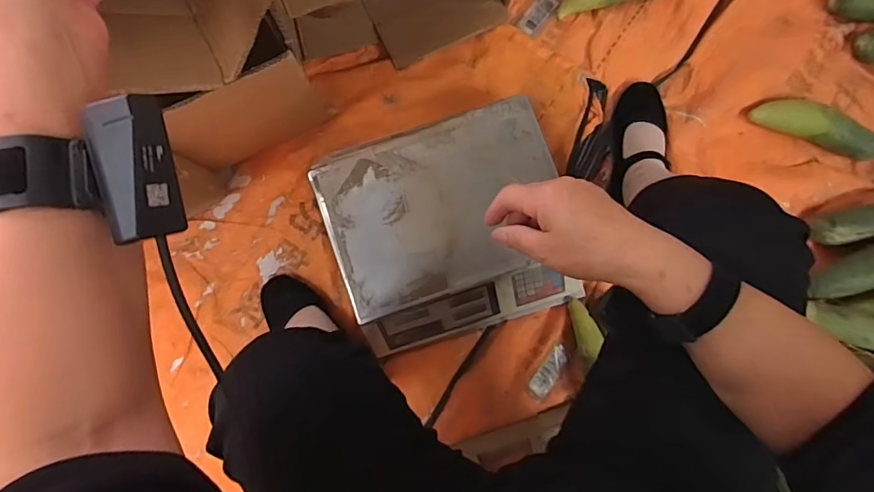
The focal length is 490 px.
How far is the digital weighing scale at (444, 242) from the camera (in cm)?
72.4
